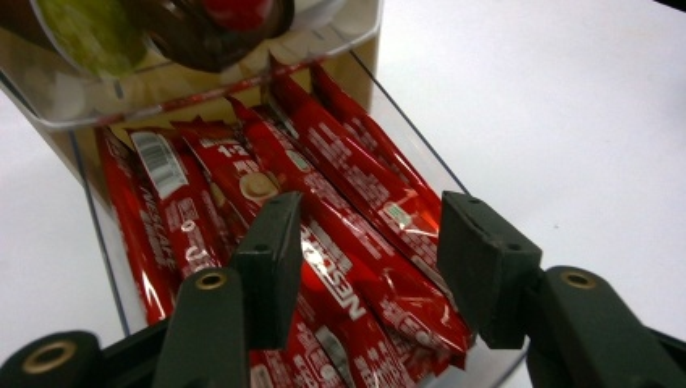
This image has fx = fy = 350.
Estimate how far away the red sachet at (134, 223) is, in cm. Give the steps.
True size ~ 1.4 cm
Opposite edges: (120, 228), (159, 217)
Size in pixels = sqrt((159 - 120)**2 + (228 - 217)**2) = 41 px
Depth = focal length * true size / size in pixels = 350 * 1.4 / 41 = 12.0 cm
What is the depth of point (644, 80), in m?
0.304
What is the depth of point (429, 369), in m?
0.121
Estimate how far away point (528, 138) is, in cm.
25.4
